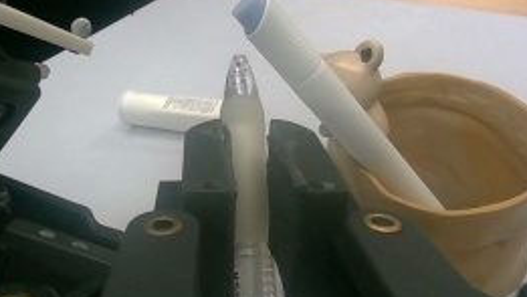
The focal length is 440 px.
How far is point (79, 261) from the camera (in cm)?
12.5
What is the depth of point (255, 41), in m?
0.129
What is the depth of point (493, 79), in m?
0.286
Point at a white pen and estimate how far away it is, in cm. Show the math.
Position in the image: (334, 102)
Edges: (321, 121), (352, 95)
Apparent size = sqrt((352 - 321)**2 + (121 - 95)**2) = 40 px
True size ~ 1.2 cm
Distance = focal length * true size / apparent size = 440 * 1.2 / 40 = 13.2 cm
